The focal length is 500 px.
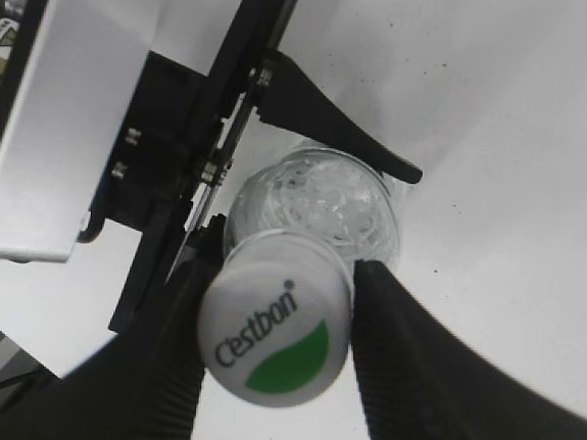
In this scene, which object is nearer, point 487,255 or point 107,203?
point 107,203

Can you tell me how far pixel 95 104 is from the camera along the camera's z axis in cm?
10.0

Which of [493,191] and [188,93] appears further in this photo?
[493,191]

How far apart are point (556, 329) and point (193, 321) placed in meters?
0.215

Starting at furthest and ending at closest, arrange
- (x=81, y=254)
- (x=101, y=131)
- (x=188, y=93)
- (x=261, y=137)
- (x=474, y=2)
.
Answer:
1. (x=81, y=254)
2. (x=261, y=137)
3. (x=474, y=2)
4. (x=188, y=93)
5. (x=101, y=131)

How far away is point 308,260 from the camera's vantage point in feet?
0.302

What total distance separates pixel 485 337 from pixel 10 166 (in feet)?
0.760

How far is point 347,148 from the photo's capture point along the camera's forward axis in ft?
0.568

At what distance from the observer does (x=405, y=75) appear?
0.242 m

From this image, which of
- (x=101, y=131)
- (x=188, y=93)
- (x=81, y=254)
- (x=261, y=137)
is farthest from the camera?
(x=81, y=254)

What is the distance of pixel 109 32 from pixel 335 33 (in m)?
0.168

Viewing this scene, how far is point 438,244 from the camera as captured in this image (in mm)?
255

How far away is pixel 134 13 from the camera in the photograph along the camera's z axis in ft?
0.324

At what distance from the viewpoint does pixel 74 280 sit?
304 millimetres

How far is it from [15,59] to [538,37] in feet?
0.710

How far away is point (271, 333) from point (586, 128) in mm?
206

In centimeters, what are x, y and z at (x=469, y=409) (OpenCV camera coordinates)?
(2.2, 2.4, 6.6)

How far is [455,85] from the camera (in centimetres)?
23.8

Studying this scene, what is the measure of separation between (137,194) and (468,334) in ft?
0.600

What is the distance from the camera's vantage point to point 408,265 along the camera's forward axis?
0.260 metres

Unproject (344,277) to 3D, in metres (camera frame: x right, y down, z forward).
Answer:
(0.010, 0.011, 0.100)

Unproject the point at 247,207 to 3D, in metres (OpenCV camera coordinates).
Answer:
(-0.014, -0.004, 0.153)
